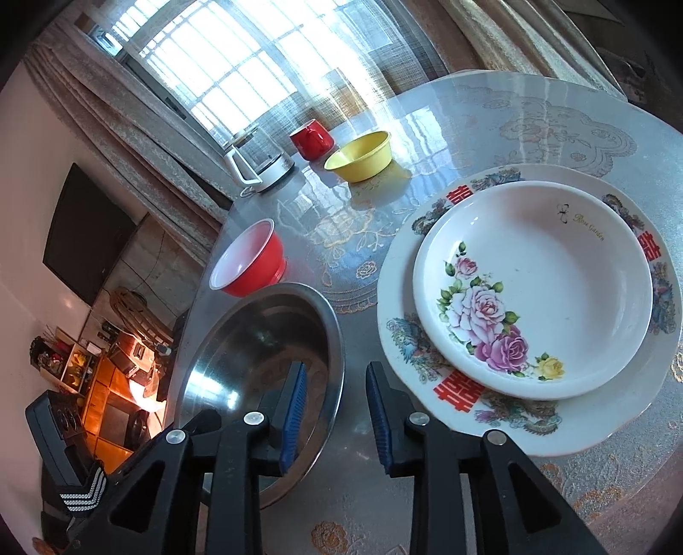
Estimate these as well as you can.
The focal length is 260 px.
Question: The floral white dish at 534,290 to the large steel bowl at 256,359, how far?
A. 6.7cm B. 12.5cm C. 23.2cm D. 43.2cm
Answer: C. 23.2cm

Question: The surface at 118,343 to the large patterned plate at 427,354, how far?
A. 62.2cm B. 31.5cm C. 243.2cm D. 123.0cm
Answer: C. 243.2cm

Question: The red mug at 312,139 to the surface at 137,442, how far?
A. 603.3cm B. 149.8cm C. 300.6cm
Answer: C. 300.6cm

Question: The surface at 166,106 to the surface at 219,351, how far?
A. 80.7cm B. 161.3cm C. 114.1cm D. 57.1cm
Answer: C. 114.1cm

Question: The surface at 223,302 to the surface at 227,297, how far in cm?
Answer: 1.1cm

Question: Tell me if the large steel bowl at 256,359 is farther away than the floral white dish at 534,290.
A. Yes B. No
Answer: A. Yes

